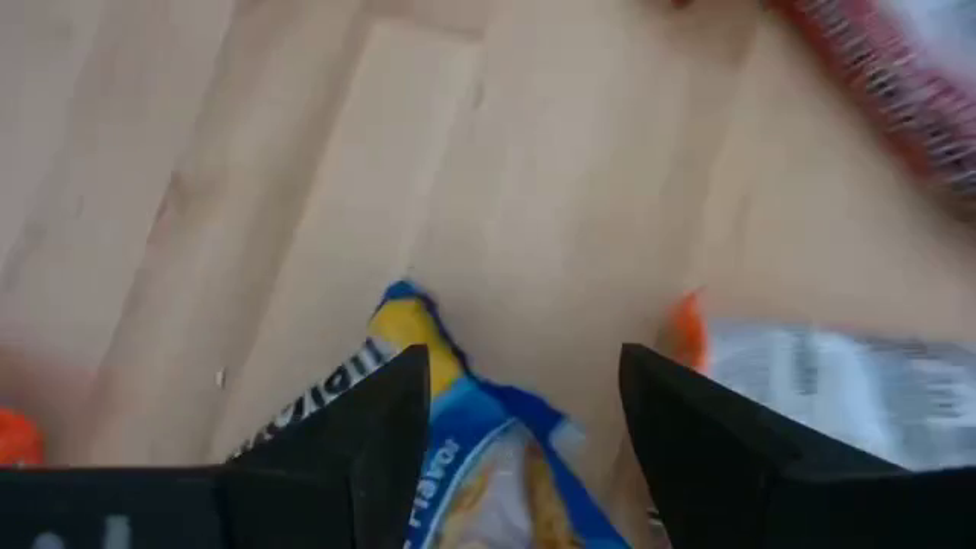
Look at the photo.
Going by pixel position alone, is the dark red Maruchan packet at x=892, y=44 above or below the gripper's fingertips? above
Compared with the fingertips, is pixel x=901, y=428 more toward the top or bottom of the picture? bottom
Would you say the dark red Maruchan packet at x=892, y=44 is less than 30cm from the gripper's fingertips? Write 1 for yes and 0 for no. 1
